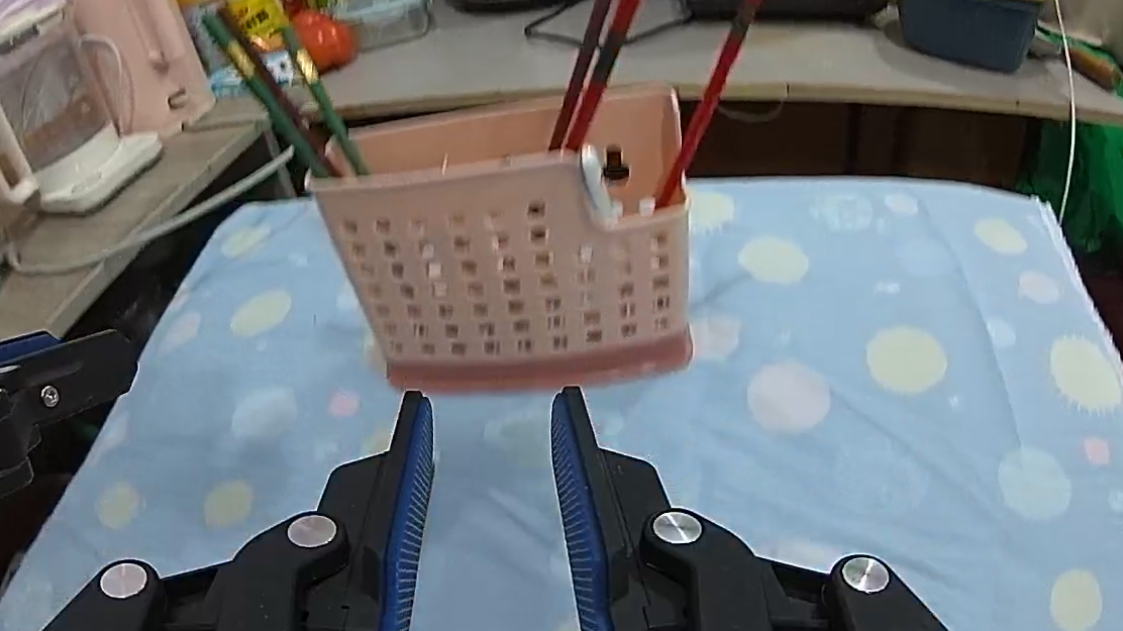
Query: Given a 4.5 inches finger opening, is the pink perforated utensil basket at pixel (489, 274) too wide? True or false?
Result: True.
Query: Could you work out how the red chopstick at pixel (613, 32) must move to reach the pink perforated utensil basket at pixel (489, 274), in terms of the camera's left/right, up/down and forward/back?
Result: Left by 2.0 inches, then down by 3.9 inches, then forward by 3.0 inches.
